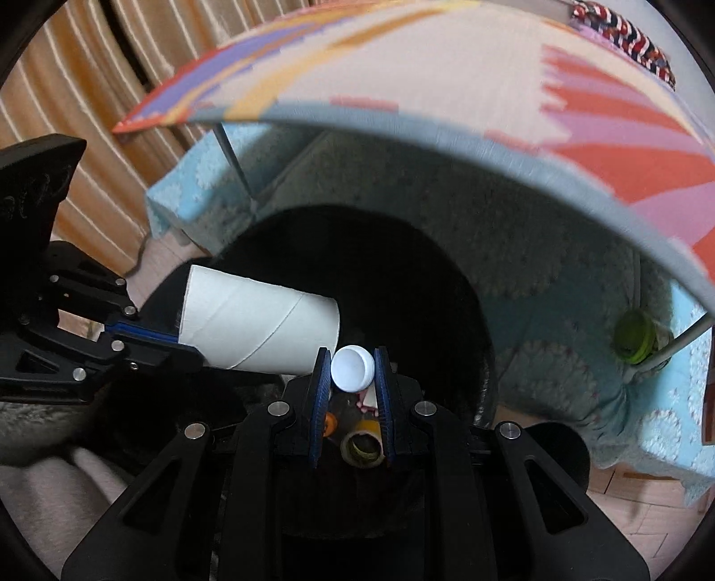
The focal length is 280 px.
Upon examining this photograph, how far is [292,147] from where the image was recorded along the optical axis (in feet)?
1.678

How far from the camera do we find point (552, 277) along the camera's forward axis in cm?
28.7

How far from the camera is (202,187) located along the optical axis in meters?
0.514

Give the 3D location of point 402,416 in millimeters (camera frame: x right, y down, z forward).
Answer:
(14, 39, 78)

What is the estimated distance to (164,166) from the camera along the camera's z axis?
987mm

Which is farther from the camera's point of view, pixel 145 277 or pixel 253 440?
pixel 145 277

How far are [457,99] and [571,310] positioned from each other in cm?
32.2

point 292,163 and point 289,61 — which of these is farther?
point 292,163

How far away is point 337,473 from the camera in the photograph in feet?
0.747

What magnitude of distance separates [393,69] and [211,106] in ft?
0.312

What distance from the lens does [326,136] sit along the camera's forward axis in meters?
0.493

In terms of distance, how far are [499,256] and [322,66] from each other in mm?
297

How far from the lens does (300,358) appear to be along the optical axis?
170 millimetres

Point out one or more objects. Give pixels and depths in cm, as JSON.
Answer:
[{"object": "yellow tape roll", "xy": [362, 444], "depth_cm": 25.7}, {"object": "white bottle cap", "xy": [352, 368], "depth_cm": 11.1}]

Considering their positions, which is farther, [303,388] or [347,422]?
[347,422]

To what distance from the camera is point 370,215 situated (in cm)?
17.9

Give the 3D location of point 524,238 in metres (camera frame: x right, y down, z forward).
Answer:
(0.223, -0.070, 0.312)

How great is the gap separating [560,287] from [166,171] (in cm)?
151.5
